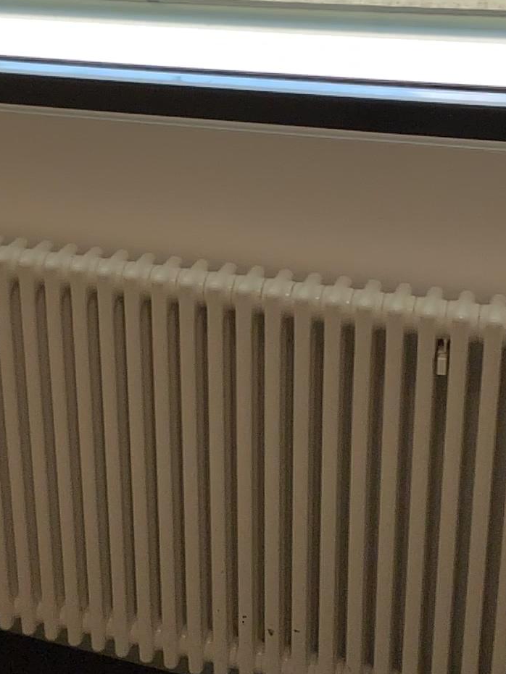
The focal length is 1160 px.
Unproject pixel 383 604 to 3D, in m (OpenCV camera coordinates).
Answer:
(0.21, 0.42, 1.91)

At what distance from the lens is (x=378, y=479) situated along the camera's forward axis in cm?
181

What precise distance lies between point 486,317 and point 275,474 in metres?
0.44

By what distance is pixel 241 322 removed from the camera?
5.84 feet

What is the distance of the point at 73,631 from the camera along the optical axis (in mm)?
2168

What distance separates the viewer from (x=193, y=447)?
1.90 meters

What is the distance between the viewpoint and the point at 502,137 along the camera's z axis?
1630mm

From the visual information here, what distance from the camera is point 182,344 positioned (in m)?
1.83

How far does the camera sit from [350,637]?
196 cm

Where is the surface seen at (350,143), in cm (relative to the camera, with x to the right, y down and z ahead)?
(14, -28, 169)

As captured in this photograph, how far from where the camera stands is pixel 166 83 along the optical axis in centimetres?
176

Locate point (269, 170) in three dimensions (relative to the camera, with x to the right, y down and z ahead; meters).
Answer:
(0.03, -0.25, 1.75)

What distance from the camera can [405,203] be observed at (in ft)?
5.60
